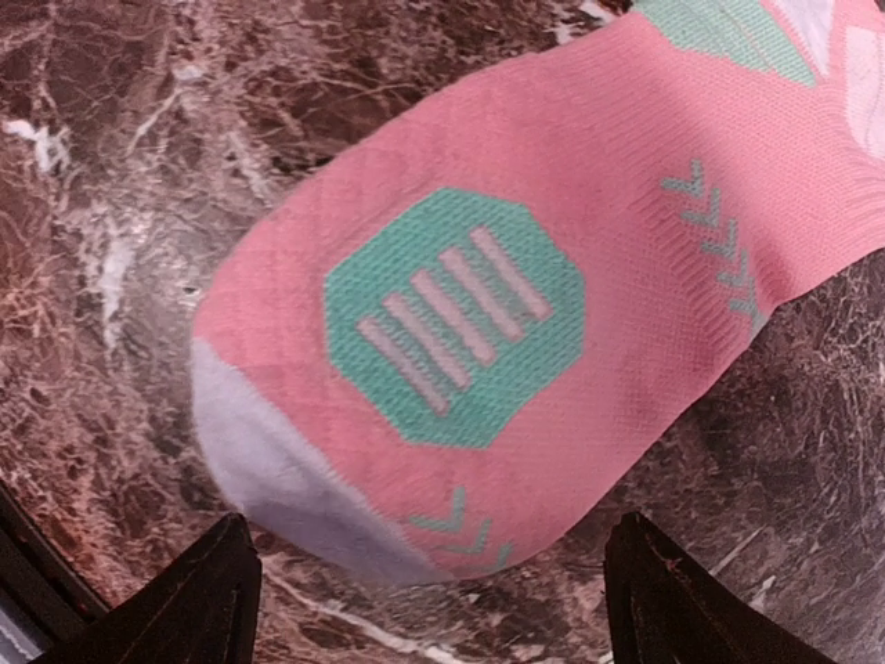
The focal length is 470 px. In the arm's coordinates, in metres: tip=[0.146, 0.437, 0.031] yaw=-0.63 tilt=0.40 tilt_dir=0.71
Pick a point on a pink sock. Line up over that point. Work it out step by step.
Pink sock: pixel (472, 318)
Going straight down, the gripper lands at: (431, 572)
Gap right in the picture ≈ 0.009 m
Gap up in the picture ≈ 0.054 m
Picture right, in the arm's axes = (cos(yaw), sin(yaw)) = (cos(-0.63), sin(-0.63)) = (0.808, -0.589)
Picture up, in the arm's axes = (-sin(yaw), cos(yaw)) = (0.589, 0.808)
Move = gap right × picture right + gap up × picture up = 0.009 × (0.808, -0.589) + 0.054 × (0.589, 0.808) = (0.039, 0.038) m
New position = tip + move = (0.146, 0.437) + (0.039, 0.038) = (0.185, 0.475) m
Distance to move = √(0.039² + 0.038²) = 0.054 m
Lined up to begin with (within 0.02 m)? 0.054 ≥ 0.02, so no
